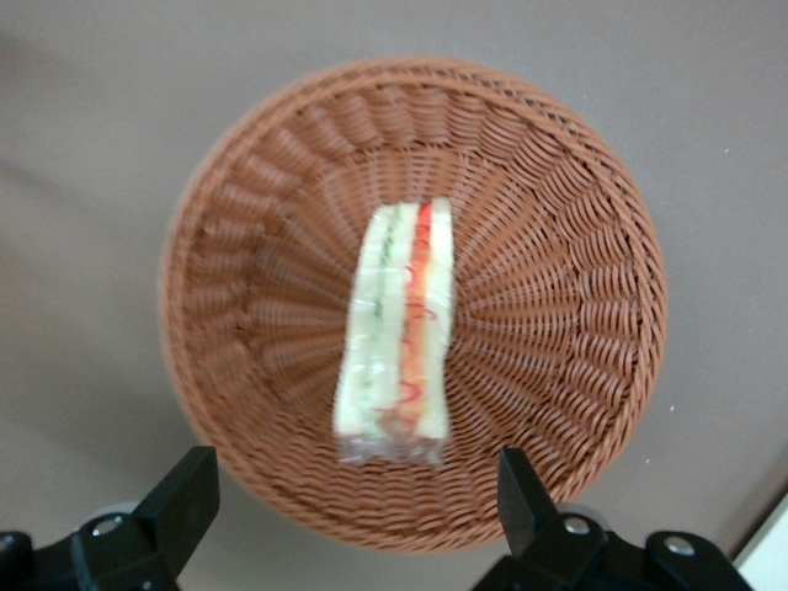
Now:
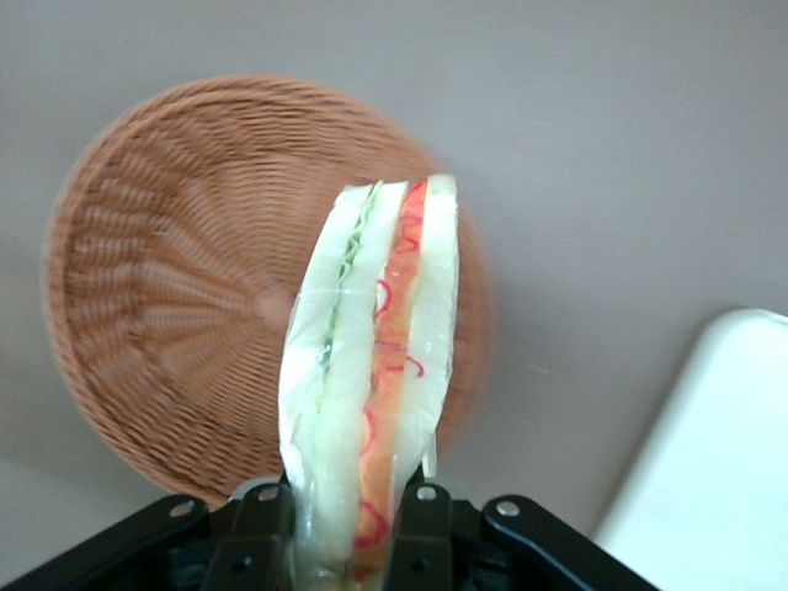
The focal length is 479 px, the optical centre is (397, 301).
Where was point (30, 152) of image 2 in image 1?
[143, 115]
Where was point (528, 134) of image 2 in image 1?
[699, 157]
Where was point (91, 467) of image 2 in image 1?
[161, 464]
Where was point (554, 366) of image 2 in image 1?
[685, 403]
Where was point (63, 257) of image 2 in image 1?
[189, 238]
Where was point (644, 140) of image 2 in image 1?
out of view
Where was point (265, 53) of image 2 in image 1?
[425, 37]
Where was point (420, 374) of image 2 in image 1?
moved
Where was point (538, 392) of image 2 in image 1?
[663, 428]
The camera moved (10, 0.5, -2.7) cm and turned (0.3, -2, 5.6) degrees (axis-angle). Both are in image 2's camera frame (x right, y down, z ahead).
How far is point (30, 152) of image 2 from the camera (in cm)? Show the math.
Same point in image 1: (143, 115)
Lens distortion: small
With the camera's turn undone = (143, 115) rotated by (-0.3, 2, -5.6) degrees = (148, 146)
Disparity in x = 148 − 30 = 118 px
Pixels from centre = 148 − 397 = -249 px
Depth = (focal length × move right − pixels from centre × move ahead) / disparity = (479 × 10 − (-249) × (-2.7)) / 118 = (4790 − 672.3) / 118 = 4117.7 / 118 = 34.9 cm
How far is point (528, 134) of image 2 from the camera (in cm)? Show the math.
Same point in image 1: (699, 157)
Lens distortion: small
With the camera's turn undone = (699, 157) rotated by (-0.3, 2, -5.6) degrees = (706, 126)
Disparity in x = 706 − 528 = 178 px
Pixels from centre = 706 − 397 = 309 px
Depth = (focal length × move right − pixels from centre × move ahead) / disparity = (479 × 10 − 309 × (-2.7)) / 178 = (4790 − (-834.3)) / 178 = 5624.3 / 178 = 31.6 cm
